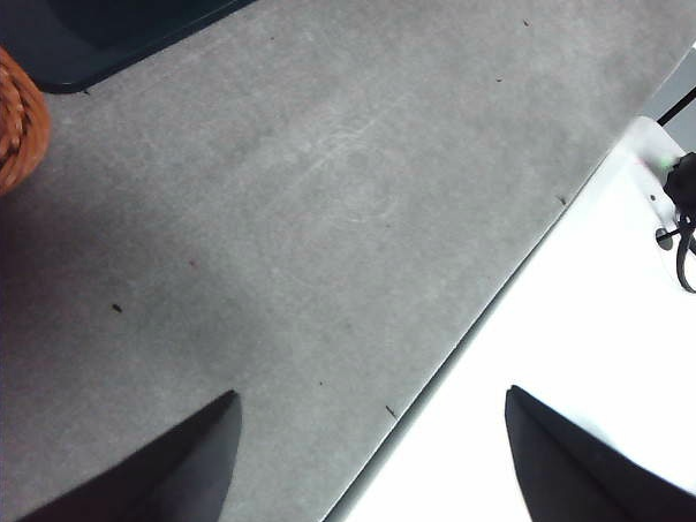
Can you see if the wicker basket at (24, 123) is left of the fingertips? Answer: yes
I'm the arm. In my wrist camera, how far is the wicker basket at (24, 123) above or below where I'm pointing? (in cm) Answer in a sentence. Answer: Looking through the wrist camera, the vertical separation between the gripper's forward line and the wicker basket at (24, 123) is 5.5 centimeters up.
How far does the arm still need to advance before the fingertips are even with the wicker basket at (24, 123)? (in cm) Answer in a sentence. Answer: The gripper's remaining advance to be level with the wicker basket at (24, 123) is 11.6 centimeters.
